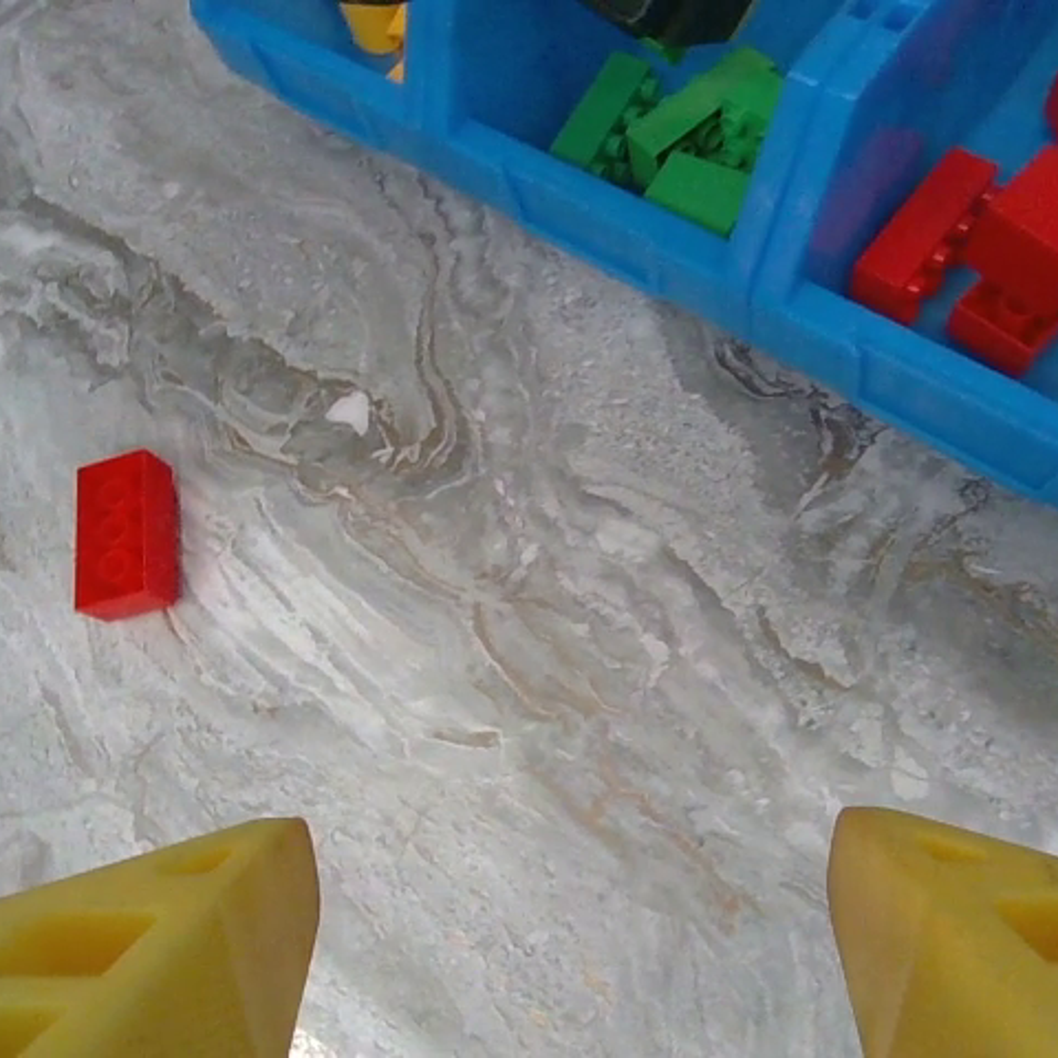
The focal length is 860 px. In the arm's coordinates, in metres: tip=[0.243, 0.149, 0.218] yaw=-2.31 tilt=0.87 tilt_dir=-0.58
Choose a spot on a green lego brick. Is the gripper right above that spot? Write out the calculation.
Green lego brick: pixel (697, 188)
Where the gripper would land: (691, 887)
Offset right in the image ~ 0.023 m
Offset up in the image ~ 0.247 m
Image right, in the arm's axes = (cos(yaw), sin(yaw)) = (cos(-2.31), sin(-2.31)) = (-0.674, -0.739)
Image up, in the arm's axes = (-sin(yaw), cos(yaw)) = (0.739, -0.674)
Move = offset right * image right + offset up * image up = 0.023 * (-0.674, -0.739) + 0.247 * (0.739, -0.674) = (0.167, -0.183) m
New position = tip + move = (0.243, 0.149) + (0.167, -0.183) = (0.410, -0.034) m
Distance to move = sqrt(0.167**2 + (-0.183)**2) = 0.248 m
Lined up (within 0.02 m)? 0.248 >= 0.02, so no
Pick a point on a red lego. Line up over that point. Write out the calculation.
Red lego: pixel (128, 508)
Where the gripper would land: (691, 887)
Offset right in the image ~ -0.213 m
Offset up in the image ~ 0.144 m
Image right, in the arm's axes = (cos(yaw), sin(yaw)) = (cos(-2.31), sin(-2.31)) = (-0.674, -0.739)
Image up, in the arm's axes = (-sin(yaw), cos(yaw)) = (0.739, -0.674)
Move = offset right * image right + offset up * image up = -0.213 * (-0.674, -0.739) + 0.144 * (0.739, -0.674) = (0.250, 0.060) m
New position = tip + move = (0.243, 0.149) + (0.250, 0.060) = (0.493, 0.209) m
Distance to move = sqrt(0.250**2 + 0.060**2) = 0.257 m
Lined up already (within 0.02 m)? 0.257 >= 0.02, so no
